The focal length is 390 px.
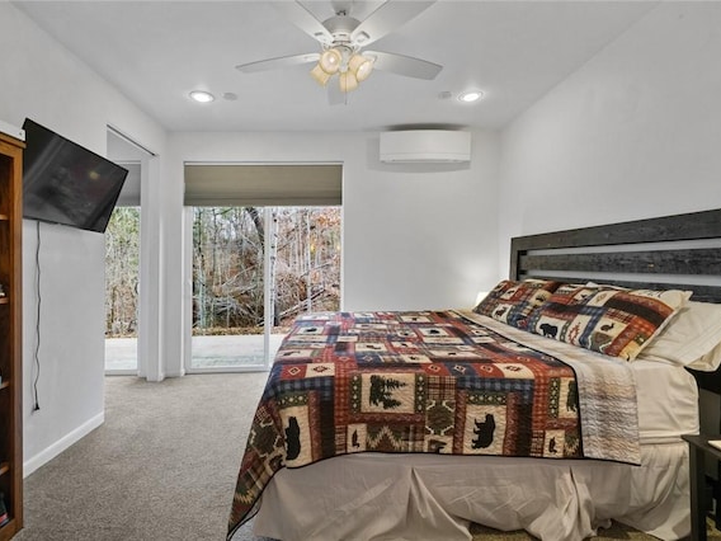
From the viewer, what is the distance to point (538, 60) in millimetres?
2683

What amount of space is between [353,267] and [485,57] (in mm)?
2199

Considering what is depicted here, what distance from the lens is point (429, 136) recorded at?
3.84 m

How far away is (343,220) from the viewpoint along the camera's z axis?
13.4ft

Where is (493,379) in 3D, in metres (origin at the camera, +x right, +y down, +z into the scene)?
(0.54, 0.45, 1.63)

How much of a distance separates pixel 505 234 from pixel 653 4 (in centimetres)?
213

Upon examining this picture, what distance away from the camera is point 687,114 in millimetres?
1990

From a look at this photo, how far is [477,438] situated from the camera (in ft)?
5.29

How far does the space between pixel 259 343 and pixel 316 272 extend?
100 cm

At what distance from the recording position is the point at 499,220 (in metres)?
4.14

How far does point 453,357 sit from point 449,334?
576 millimetres

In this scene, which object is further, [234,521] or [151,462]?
[151,462]

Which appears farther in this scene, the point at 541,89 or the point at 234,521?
the point at 541,89

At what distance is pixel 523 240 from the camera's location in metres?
3.54

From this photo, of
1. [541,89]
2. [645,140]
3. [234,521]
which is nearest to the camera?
[234,521]

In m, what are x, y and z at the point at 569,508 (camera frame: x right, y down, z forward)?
(0.85, 0.97, 1.63)

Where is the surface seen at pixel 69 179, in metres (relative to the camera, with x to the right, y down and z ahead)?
(-1.77, -0.55, 2.29)

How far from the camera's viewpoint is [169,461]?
2277mm

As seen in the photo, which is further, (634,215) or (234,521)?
(634,215)

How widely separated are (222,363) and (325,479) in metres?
2.95

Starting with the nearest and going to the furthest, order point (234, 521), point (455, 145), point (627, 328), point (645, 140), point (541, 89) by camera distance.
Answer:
point (234, 521) < point (627, 328) < point (645, 140) < point (541, 89) < point (455, 145)

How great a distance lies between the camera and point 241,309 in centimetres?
422

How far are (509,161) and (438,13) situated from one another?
2.08 m
